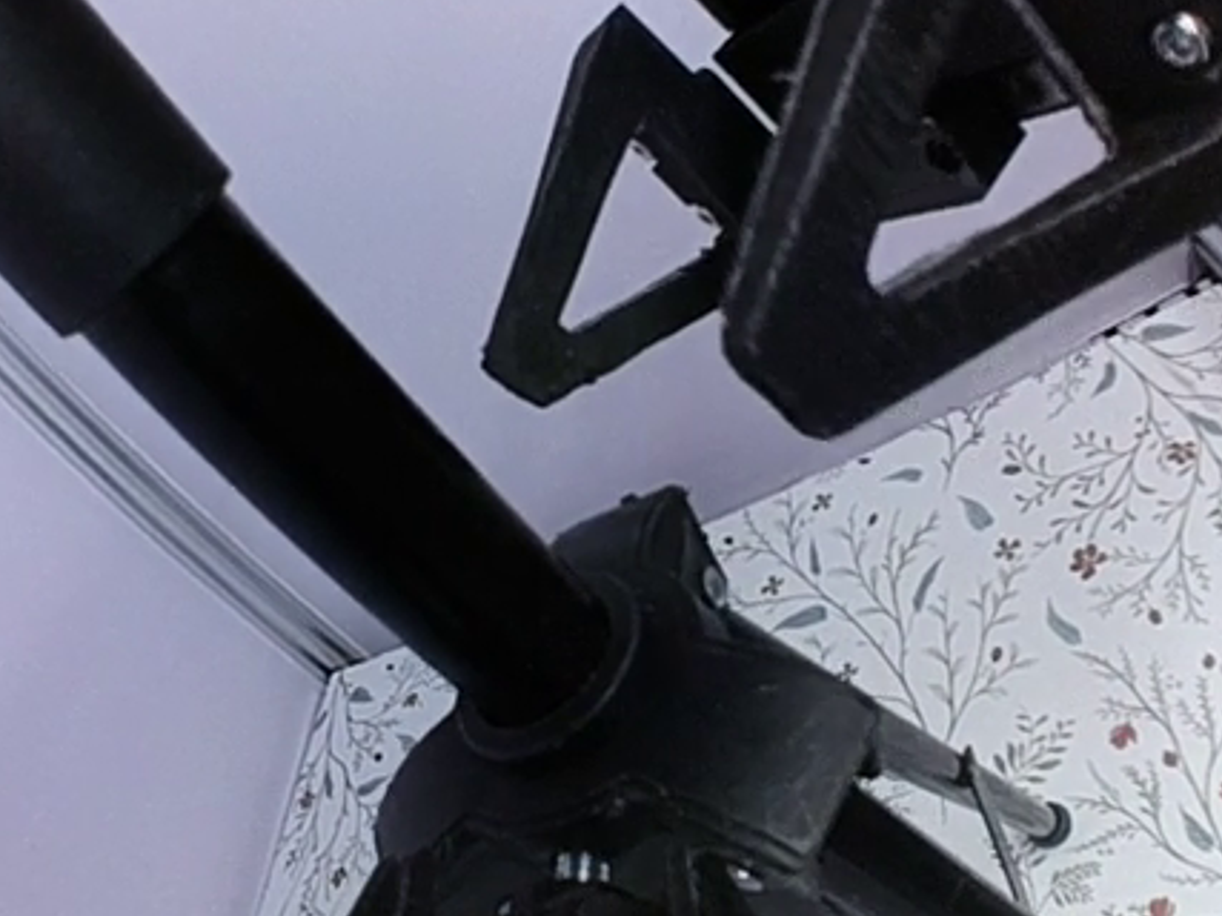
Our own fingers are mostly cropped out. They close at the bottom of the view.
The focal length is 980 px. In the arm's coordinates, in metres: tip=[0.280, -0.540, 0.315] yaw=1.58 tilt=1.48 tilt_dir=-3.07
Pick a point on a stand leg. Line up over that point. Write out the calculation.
Stand leg: pixel (894, 883)
Where the gripper would land: (549, 898)
Gap right in the image ≈ 0.029 m
Gap up in the image ≈ 0.004 m
Image right, in the arm's axes = (cos(yaw), sin(yaw)) = (cos(1.58), sin(1.58)) = (-0.009, 1.000)
Image up, in the arm's axes = (-sin(yaw), cos(yaw)) = (-1.000, -0.009)
Move = gap right × image right + gap up × image up = 0.029 × (-0.009, 1.000) + 0.004 × (-1.000, -0.009) = (-0.004, 0.029) m
Goal = tip + move = (0.280, -0.540) + (-0.004, 0.029) = (0.276, -0.511) m
Distance to move = √((-0.004)² + 0.029²) = 0.029 m
Lined up before moving (within 0.02 m)? 0.029 ≥ 0.02, so no
